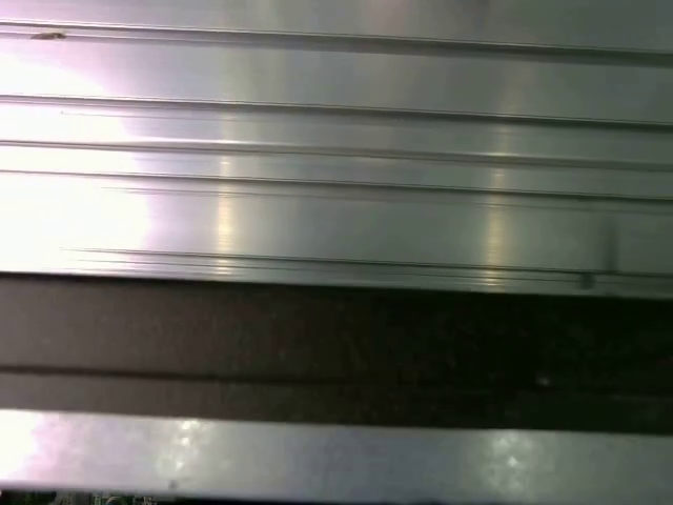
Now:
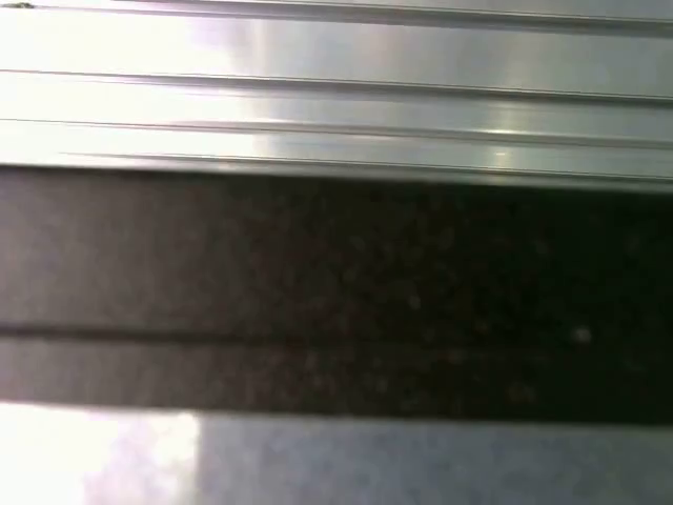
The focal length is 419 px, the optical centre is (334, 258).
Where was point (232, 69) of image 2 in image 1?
[238, 96]
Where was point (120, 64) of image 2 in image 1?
[127, 92]
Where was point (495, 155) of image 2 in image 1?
[496, 176]
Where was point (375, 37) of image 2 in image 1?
[377, 63]
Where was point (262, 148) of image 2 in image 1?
[267, 173]
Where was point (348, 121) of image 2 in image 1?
[351, 145]
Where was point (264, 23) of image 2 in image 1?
[268, 53]
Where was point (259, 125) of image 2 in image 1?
[264, 150]
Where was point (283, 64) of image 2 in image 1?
[287, 90]
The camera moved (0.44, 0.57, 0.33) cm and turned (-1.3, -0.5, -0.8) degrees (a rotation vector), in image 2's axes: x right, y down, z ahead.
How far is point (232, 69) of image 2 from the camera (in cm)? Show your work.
Match in image 1: (238, 96)
Lens distortion: small
Without the rotation = (238, 96) rotated by (1.3, 0.5, 0.8) degrees = (243, 84)
Disparity in y = 84 - 69 = 15 px
Pixels from centre = 84 - 258 = -174 px
Depth = (focal length * move down - pixels from centre * move ahead) / disparity = (419 * 0.57 - (-174) * 0.33) / 15 = (238.83 - (-57.42)) / 15 = 296.25 / 15 = 19.8 cm
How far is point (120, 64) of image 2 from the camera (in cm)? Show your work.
Match in image 1: (127, 92)
Lens distortion: small
Without the rotation = (127, 92) rotated by (1.3, 0.5, 0.8) degrees = (132, 79)
Disparity in y = 79 - 64 = 15 px
Pixels from centre = 79 - 258 = -179 px
Depth = (focal length * move down - pixels from centre * move ahead) / disparity = (419 * 0.57 - (-179) * 0.33) / 15 = (238.83 - (-59.07)) / 15 = 297.9 / 15 = 19.9 cm
